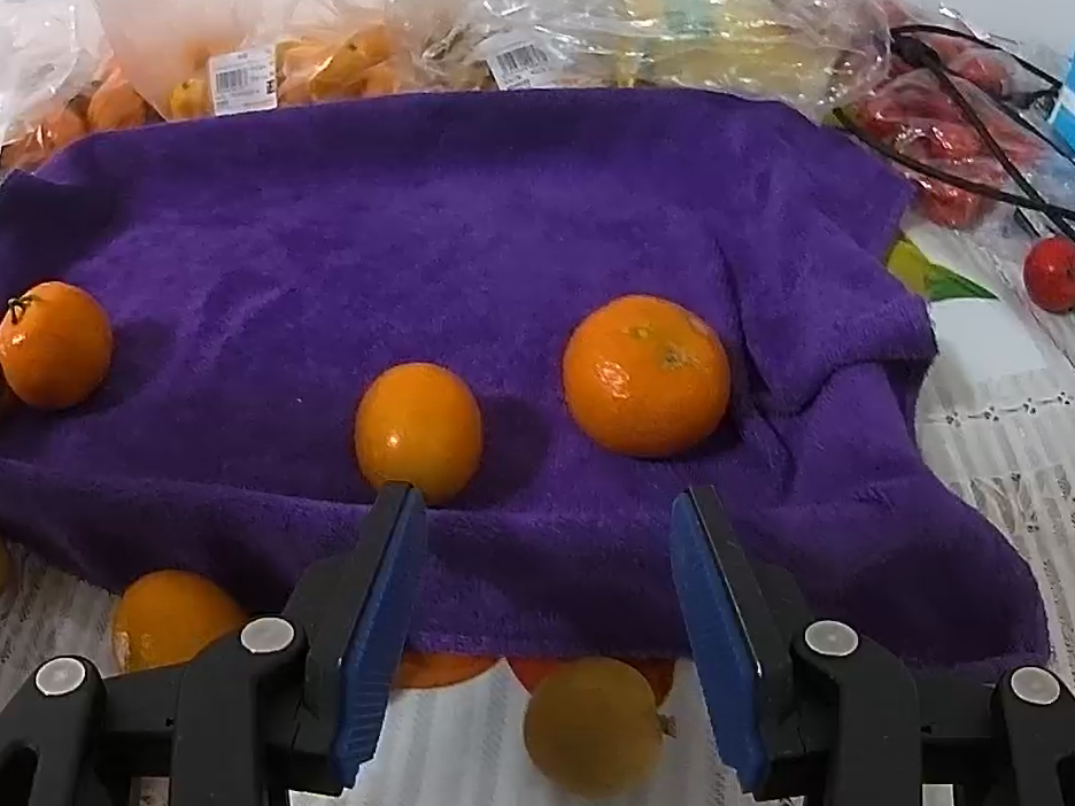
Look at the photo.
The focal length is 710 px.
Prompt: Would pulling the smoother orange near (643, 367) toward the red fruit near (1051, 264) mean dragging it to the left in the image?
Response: no

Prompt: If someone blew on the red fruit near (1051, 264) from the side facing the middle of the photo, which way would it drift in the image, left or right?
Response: right

